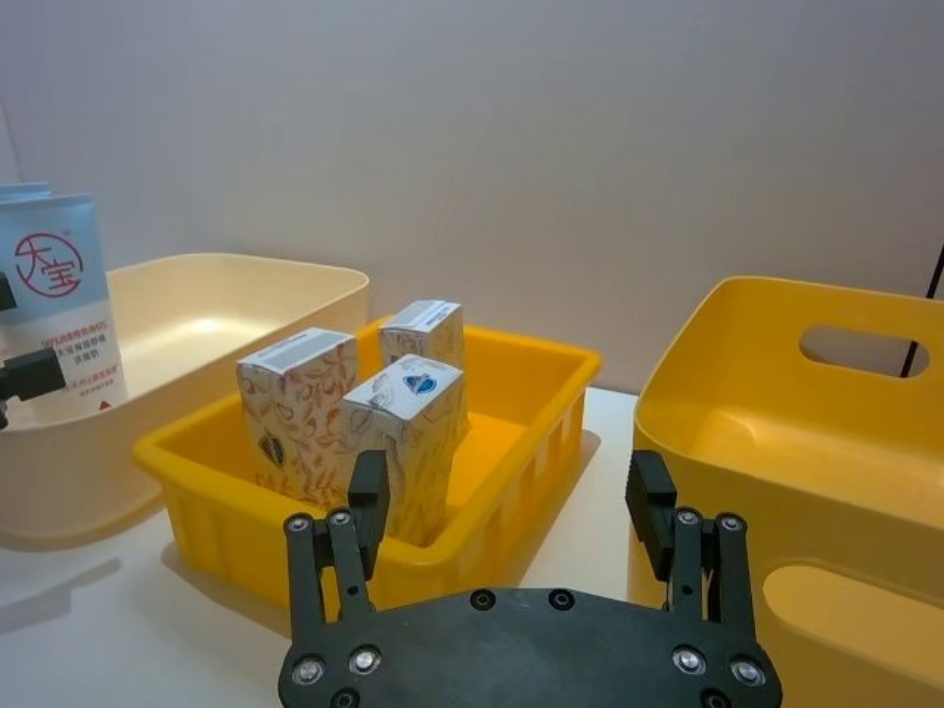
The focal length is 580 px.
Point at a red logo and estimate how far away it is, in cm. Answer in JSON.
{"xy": [50, 272], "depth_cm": 34.0}
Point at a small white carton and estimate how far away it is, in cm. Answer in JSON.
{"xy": [404, 412], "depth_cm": 26.0}
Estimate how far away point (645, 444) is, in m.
0.215
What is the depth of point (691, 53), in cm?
40.8
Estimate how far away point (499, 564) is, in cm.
30.9
